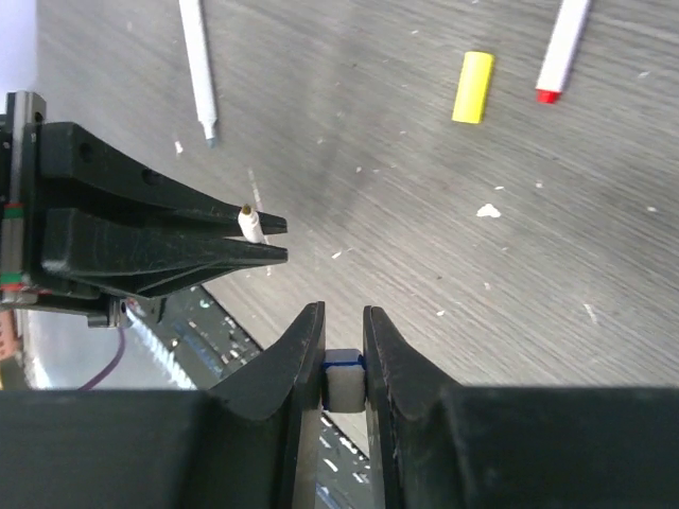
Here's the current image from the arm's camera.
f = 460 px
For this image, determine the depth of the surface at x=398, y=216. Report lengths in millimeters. 256 millimetres
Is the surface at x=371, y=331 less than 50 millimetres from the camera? no
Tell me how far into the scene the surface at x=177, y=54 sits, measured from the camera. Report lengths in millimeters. 366 millimetres
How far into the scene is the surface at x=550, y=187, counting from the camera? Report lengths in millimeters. 199 millimetres
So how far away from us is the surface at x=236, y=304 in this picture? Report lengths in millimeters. 380 millimetres
